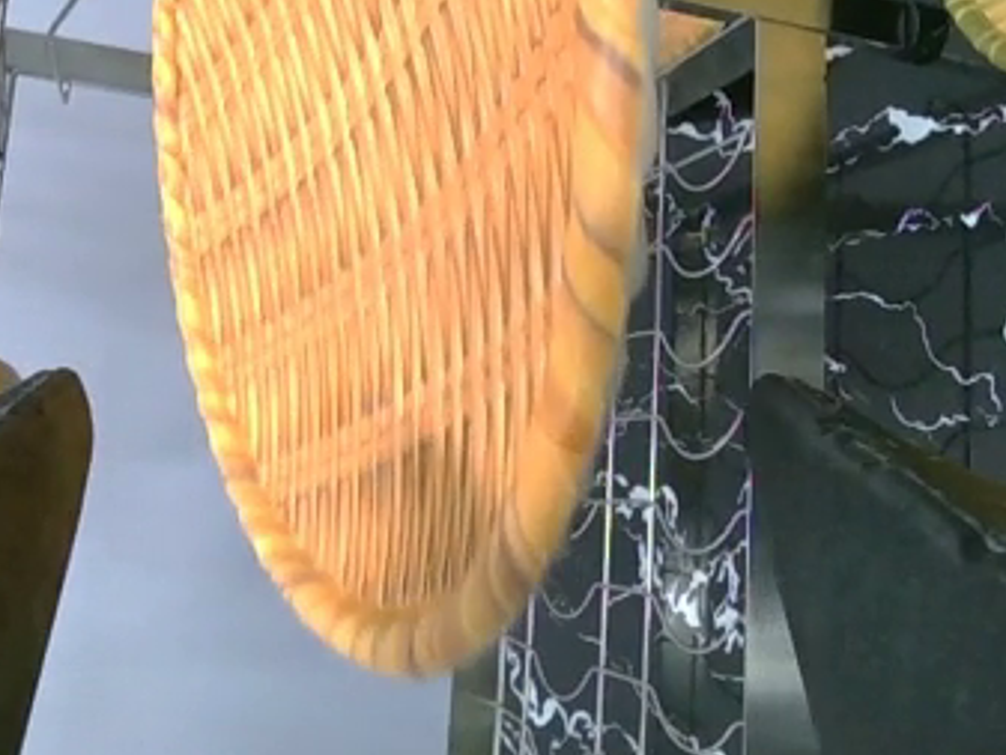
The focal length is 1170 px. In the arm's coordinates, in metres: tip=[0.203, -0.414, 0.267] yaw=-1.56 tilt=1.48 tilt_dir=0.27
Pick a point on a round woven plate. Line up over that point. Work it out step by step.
Round woven plate: pixel (401, 85)
Where the gripper would land: (488, 416)
Offset right in the picture: about -0.010 m
Offset up in the picture: about 0.055 m
Picture right, in the arm's axes = (cos(yaw), sin(yaw)) = (cos(-1.56), sin(-1.56)) = (0.011, -1.000)
Picture up, in the arm's axes = (-sin(yaw), cos(yaw)) = (1.000, 0.011)
Move = offset right * picture right + offset up * picture up = -0.010 * (0.011, -1.000) + 0.055 * (1.000, 0.011) = (0.055, 0.011) m
New position = tip + move = (0.203, -0.414) + (0.055, 0.011) = (0.258, -0.403) m
Length of the move = sqrt(0.055^2 + 0.011^2) = 0.056 m
Lined up already (within 0.02 m)? 0.056 >= 0.02, so no
